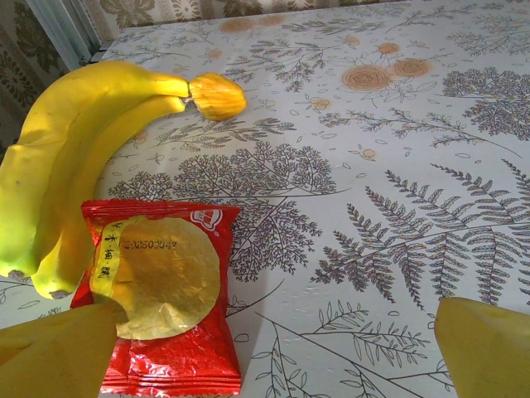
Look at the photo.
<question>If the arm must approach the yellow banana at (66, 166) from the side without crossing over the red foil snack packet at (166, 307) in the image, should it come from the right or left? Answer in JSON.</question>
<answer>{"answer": "left"}</answer>
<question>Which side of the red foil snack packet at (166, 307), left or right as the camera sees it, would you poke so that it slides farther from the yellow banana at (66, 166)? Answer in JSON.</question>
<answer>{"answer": "left"}</answer>
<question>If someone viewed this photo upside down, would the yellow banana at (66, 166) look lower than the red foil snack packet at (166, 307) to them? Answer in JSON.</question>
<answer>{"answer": "yes"}</answer>
